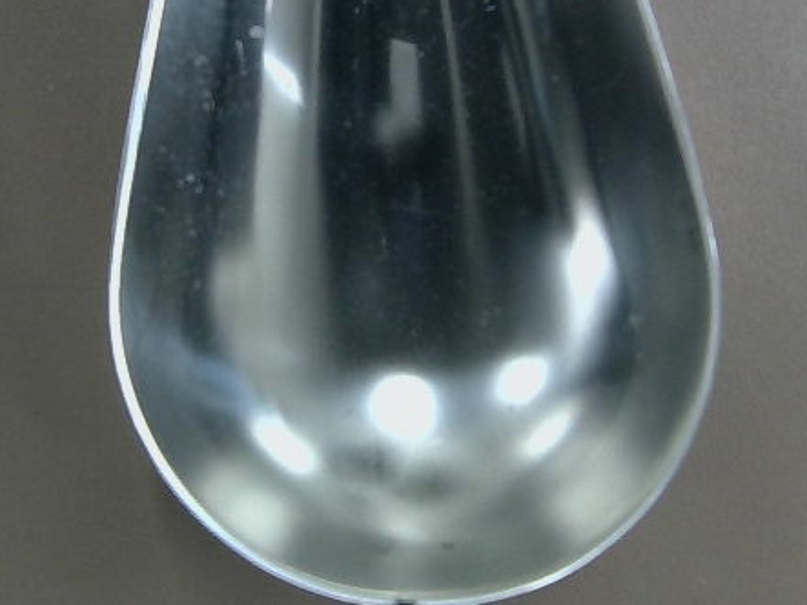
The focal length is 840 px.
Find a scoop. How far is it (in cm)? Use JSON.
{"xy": [414, 294], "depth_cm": 16.5}
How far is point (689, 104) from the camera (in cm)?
17.9
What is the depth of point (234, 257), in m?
0.16
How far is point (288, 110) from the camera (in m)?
0.17
